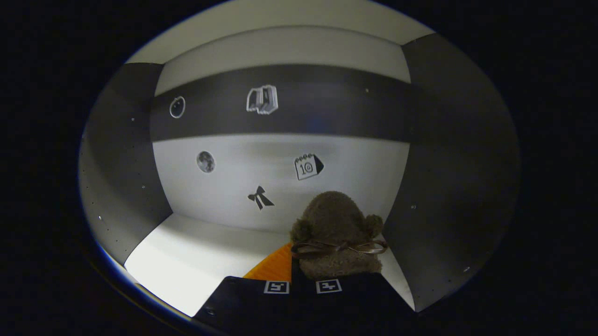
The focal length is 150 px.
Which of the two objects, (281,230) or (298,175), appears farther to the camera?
(281,230)

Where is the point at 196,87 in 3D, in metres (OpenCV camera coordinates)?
(-0.185, -0.172, 0.174)

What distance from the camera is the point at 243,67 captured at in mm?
167

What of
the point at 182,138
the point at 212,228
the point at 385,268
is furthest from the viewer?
the point at 212,228

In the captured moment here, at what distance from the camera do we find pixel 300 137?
20.3 cm

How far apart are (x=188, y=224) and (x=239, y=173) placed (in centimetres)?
21.1

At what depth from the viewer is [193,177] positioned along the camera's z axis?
228 millimetres

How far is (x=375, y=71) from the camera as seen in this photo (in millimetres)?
161

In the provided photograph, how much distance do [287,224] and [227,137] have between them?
0.642 ft

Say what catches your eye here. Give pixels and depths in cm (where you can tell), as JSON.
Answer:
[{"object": "shelf", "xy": [186, 261]}, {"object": "back panel", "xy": [280, 187], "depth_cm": 22.8}]

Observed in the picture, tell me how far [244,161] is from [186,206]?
0.670 ft

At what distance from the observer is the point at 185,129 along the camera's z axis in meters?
0.199

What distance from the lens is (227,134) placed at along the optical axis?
0.203 m

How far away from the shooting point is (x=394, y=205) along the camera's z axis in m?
0.228

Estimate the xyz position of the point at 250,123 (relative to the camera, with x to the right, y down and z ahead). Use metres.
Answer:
(-0.072, -0.080, 0.197)

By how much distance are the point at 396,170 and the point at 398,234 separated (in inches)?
5.03

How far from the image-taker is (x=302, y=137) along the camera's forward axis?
203 mm
